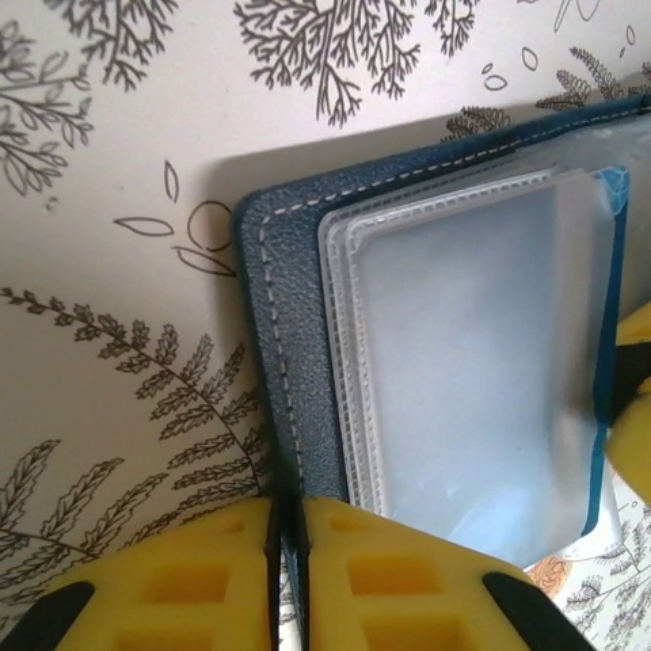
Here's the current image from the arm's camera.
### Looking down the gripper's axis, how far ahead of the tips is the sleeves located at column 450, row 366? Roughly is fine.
1 centimetre

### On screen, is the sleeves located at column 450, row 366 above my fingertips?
yes

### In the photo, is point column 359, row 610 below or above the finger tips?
below

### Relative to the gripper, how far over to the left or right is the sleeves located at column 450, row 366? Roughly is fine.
right by 3 centimetres

